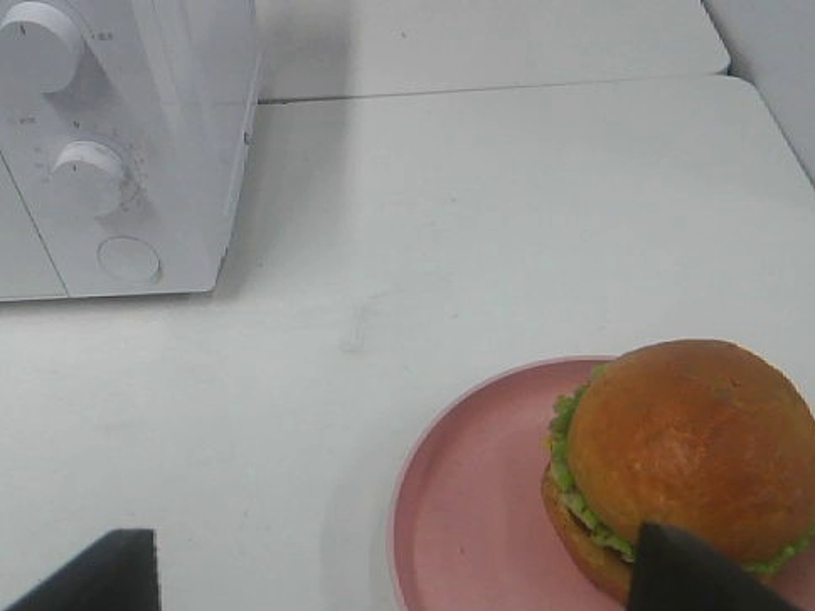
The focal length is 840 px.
The true width of the round button at 130,260 is 3.6 centimetres.
The camera is separated from the dial at 90,175 by 44.0 centimetres.
The z-distance from the camera to the round button at 130,260 is 50.3 centimetres.
Measured in 3D, the distance from the burger at 687,433 to the dial at 90,175 is 32.0 centimetres.
Along the camera's viewing axis, the burger is 32.3 centimetres out.
